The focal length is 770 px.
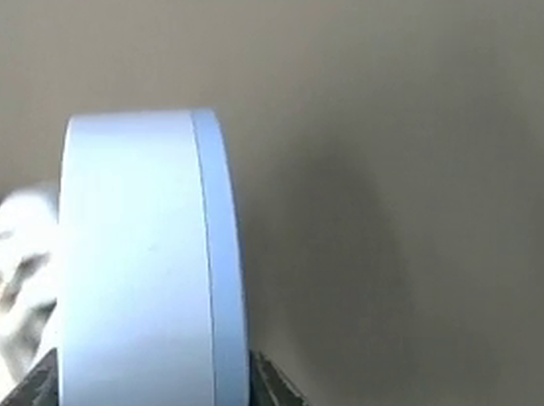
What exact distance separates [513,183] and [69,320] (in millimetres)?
115

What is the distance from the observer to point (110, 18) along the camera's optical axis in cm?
28.8

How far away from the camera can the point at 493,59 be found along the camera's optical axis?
19.4cm

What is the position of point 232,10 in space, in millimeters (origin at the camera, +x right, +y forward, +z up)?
(-13, 249, 61)

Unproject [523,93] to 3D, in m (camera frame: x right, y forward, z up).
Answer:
(0.058, 0.188, 0.025)

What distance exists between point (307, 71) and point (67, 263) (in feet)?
0.413

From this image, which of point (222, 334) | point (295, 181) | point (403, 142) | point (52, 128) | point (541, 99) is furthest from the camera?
point (52, 128)

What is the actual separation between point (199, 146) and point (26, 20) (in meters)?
0.219

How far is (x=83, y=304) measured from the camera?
116mm

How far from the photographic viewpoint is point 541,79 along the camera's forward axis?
0.186m

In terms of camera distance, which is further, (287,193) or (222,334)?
(287,193)

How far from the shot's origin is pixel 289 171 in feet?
0.746

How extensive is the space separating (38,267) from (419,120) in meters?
0.149

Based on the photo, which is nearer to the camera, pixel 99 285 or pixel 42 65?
pixel 99 285

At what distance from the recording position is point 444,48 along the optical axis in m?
0.202

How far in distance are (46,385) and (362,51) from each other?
0.448ft

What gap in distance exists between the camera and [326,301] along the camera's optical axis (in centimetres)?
21.4

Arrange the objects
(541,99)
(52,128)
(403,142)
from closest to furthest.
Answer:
(541,99) → (403,142) → (52,128)

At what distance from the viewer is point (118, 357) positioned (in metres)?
0.112

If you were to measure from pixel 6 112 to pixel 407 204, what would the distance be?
19.8 centimetres

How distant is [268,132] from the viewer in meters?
0.234

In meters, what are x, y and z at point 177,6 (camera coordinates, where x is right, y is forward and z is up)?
(-0.033, 0.266, 0.067)

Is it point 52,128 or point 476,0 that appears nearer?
point 476,0
